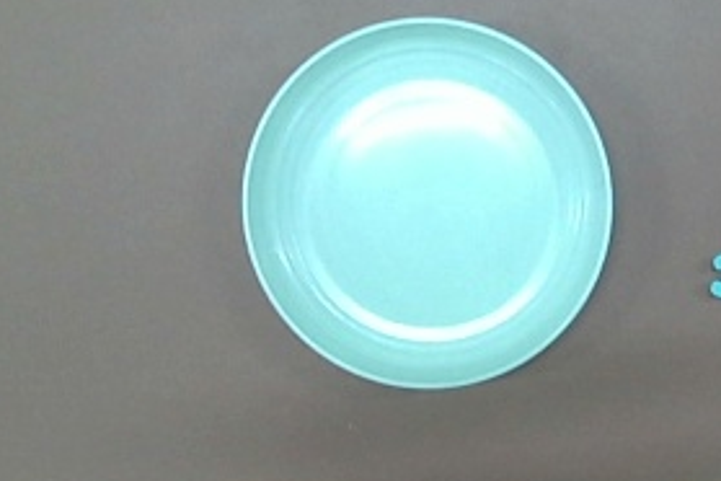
Query: Check whether the green plate measures more than 40 centimetres from side to side.
Result: No
